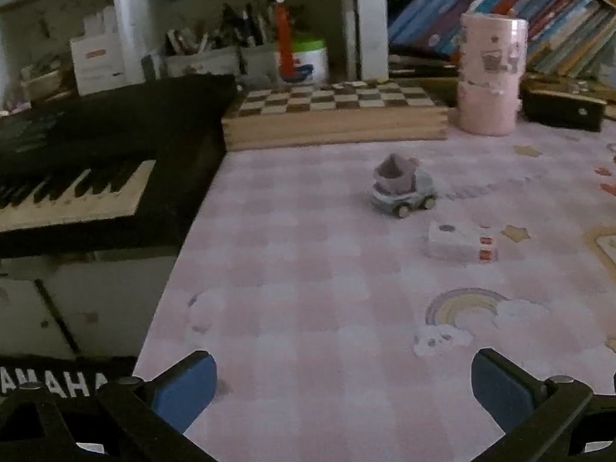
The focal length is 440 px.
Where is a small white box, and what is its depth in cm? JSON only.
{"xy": [96, 56], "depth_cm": 66.2}
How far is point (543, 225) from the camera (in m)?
0.379
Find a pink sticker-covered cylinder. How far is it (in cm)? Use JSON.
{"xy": [492, 51], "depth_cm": 49.4}
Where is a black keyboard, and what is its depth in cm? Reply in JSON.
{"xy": [119, 167], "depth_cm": 48.6}
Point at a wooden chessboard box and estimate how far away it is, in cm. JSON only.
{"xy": [349, 112], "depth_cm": 52.1}
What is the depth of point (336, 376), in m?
0.255
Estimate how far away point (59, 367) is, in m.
0.719
